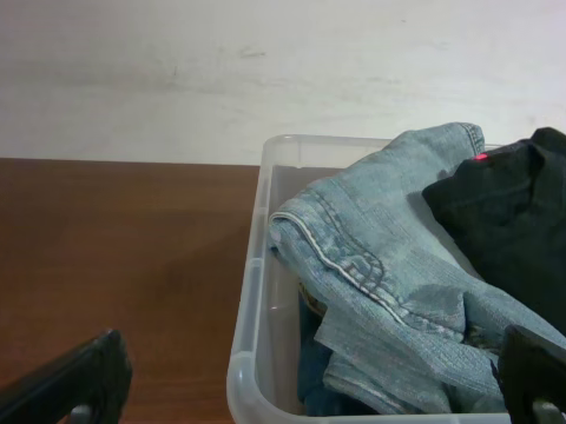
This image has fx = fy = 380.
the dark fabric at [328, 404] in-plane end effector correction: 0.6 cm to the right / 9.5 cm down
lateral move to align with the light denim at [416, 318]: 4.3 cm to the right
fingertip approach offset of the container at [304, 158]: 26.4 cm
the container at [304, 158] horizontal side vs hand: Left
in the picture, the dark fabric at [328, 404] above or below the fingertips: Below
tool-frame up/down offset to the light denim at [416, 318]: 3.9 cm down
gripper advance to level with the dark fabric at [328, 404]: 5.6 cm
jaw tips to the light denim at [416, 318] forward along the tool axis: 5.4 cm
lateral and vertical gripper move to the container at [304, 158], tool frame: 1.1 cm to the left / 3.7 cm down
